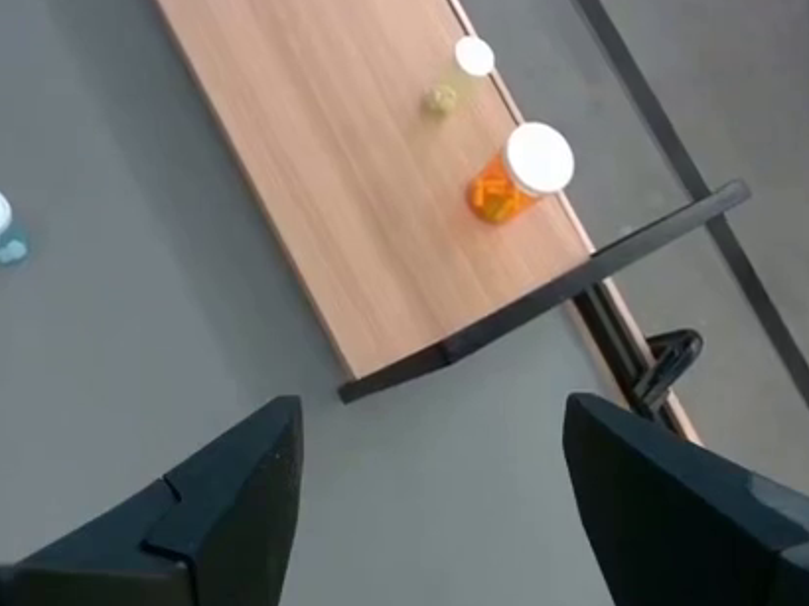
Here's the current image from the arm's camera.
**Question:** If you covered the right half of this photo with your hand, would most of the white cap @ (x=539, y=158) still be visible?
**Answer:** no

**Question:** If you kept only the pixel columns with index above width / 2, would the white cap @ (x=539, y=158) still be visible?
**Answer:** yes

